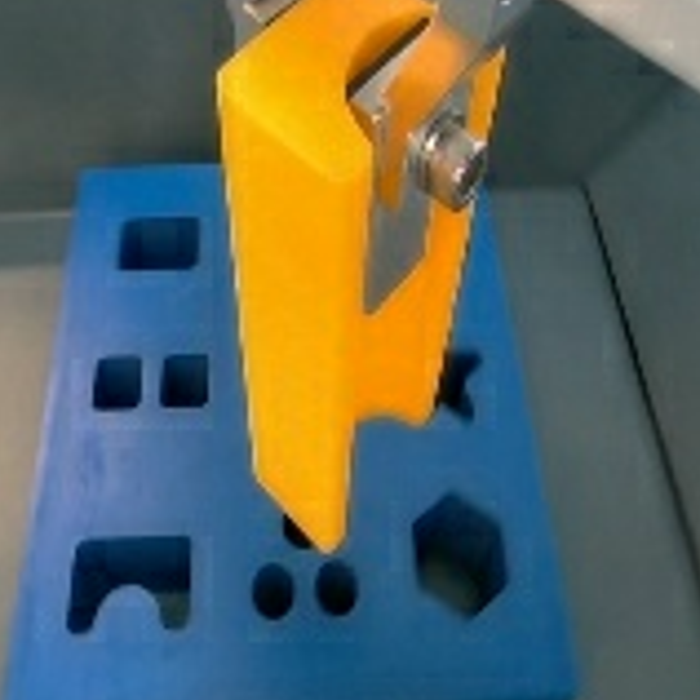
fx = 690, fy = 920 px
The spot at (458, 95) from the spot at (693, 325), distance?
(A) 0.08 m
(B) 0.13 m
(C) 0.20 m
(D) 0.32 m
(D)
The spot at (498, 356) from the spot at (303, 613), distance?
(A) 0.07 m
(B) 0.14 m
(B)
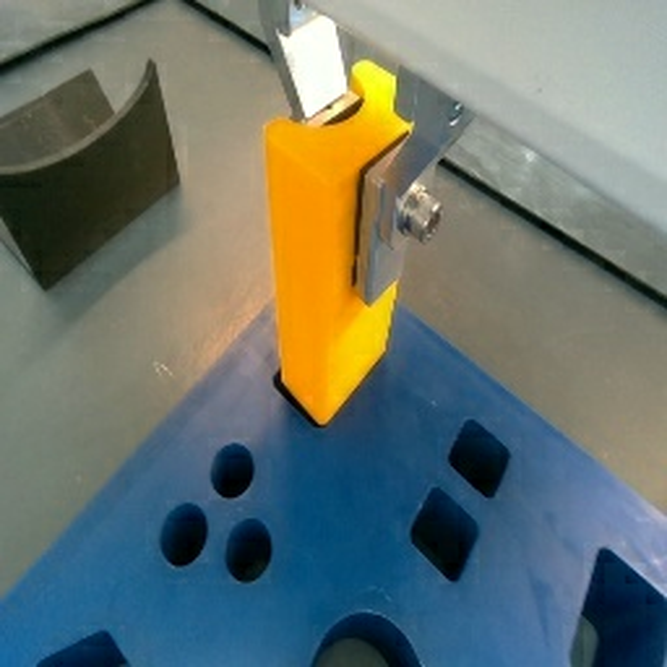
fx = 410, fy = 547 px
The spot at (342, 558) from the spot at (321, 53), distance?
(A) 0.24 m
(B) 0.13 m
(B)
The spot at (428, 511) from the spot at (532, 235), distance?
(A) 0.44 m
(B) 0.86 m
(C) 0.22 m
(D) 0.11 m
(C)
